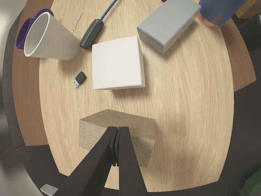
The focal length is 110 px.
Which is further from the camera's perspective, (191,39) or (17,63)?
(17,63)

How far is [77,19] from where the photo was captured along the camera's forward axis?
0.577 feet

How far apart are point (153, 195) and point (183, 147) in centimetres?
148.2

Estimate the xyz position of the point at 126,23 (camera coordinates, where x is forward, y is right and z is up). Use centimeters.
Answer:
(15.6, -0.7, 12.6)

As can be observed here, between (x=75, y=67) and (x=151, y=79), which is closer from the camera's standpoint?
(x=151, y=79)

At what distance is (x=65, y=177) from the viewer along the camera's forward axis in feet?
4.254

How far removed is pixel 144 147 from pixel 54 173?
2.378 m

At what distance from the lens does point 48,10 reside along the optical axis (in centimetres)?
14.0

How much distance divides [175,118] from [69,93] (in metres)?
0.192

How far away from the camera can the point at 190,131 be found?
0.483 ft

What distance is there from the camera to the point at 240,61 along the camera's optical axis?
0.391 ft

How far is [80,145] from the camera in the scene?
10.2cm

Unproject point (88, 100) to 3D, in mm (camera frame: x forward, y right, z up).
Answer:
(178, -72, -5)

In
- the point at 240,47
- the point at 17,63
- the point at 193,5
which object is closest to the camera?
the point at 193,5

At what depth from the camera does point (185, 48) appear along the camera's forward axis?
14.1 cm

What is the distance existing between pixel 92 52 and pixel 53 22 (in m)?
0.082

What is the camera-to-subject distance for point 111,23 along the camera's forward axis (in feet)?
0.530

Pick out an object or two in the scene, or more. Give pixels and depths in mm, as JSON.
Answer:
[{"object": "box", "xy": [118, 119], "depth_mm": 128}, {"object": "cup", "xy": [51, 39], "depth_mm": 106}, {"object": "cube", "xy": [117, 64], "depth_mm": 108}, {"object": "screwdriver", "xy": [94, 31], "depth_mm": 150}, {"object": "block", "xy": [167, 23], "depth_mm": 107}, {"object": "plug", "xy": [79, 80], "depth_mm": 170}]
